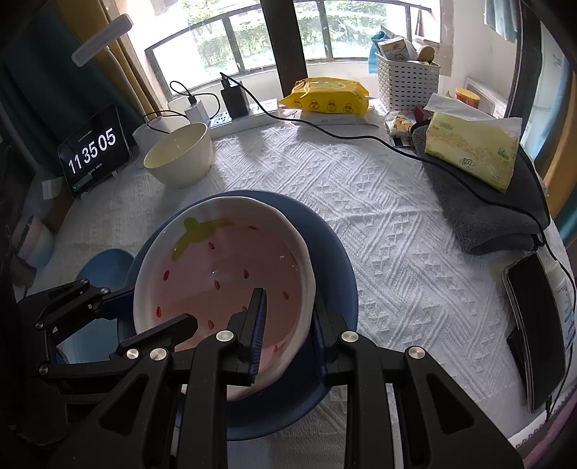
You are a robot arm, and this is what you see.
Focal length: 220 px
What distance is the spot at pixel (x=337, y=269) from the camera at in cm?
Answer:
11.7
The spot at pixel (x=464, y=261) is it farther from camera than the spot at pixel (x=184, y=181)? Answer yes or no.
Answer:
No
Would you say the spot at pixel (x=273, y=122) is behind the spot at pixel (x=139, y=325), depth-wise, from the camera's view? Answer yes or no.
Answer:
Yes
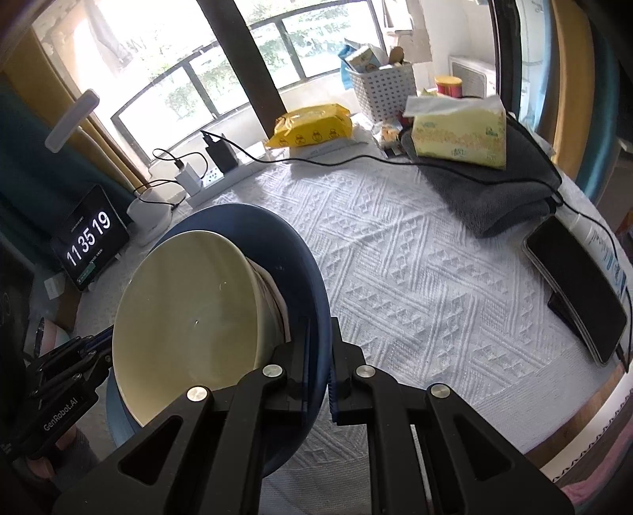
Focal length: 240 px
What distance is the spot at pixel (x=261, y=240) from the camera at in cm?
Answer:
14.2
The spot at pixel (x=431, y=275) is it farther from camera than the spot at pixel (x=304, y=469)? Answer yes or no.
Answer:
Yes
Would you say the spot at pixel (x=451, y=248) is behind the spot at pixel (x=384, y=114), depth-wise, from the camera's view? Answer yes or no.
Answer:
No
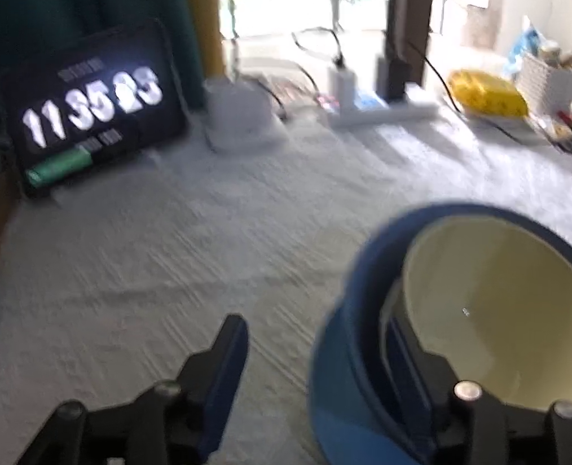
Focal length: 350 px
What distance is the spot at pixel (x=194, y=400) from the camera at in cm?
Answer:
7.7
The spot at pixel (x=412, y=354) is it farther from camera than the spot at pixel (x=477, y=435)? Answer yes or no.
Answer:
Yes
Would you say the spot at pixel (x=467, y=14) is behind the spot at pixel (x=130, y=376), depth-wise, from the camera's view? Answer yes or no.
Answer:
Yes
